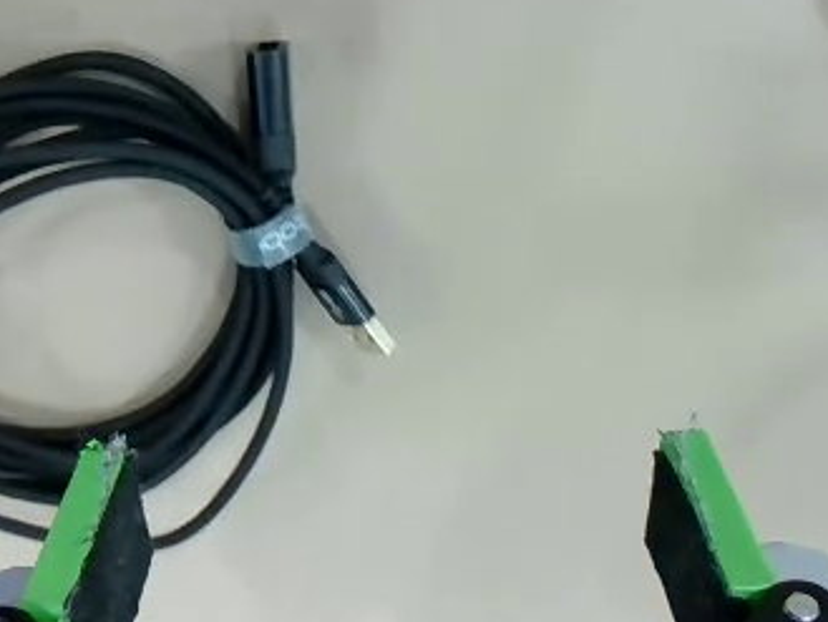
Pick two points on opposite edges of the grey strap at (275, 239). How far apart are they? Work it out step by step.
Real size ≈ 2.0 cm
Edges: (234, 259), (307, 224)
Apparent size = √((307 − 234)² + (259 − 224)²) = 81 px
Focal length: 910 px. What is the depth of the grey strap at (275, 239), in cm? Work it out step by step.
Depth = focal length × real size / apparent size = 910 × 2.0 / 81 = 22.5 cm
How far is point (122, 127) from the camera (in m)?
0.213
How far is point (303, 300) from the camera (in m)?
0.250
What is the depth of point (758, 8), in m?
0.277
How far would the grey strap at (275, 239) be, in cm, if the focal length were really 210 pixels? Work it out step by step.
Depth = focal length × real size / apparent size = 210 × 2.0 / 81 = 5.2 cm
